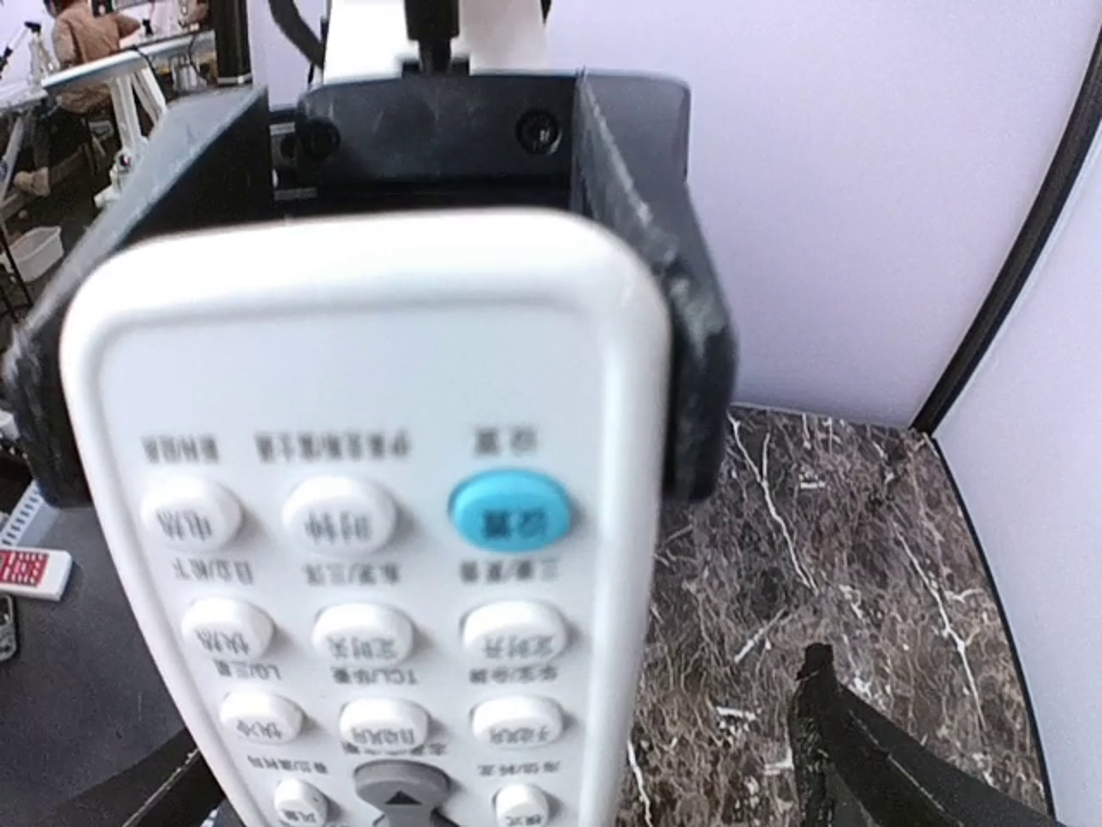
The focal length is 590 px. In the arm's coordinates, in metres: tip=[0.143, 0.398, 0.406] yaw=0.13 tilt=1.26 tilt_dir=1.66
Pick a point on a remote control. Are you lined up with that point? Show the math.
Remote control: pixel (372, 438)
Where the gripper would land if lowered straight down: (537, 714)
Offset right in the picture ≈ -0.020 m
Offset up in the picture ≈ -0.002 m
Picture right, in the arm's axes = (cos(yaw), sin(yaw)) = (cos(0.13), sin(0.13)) = (0.992, 0.130)
Picture up, in the arm's axes = (-sin(yaw), cos(yaw)) = (-0.130, 0.992)
Move = offset right × picture right + offset up × picture up = -0.020 × (0.992, 0.130) + (-0.002) × (-0.130, 0.992) = (-0.020, -0.005) m
Target = tip + move = (0.143, 0.398) + (-0.020, -0.005) = (0.123, 0.393) m
Distance to move = √((-0.020)² + (-0.005)²) = 0.021 m
Lined up (within 0.02 m)? 0.021 ≥ 0.02, so no
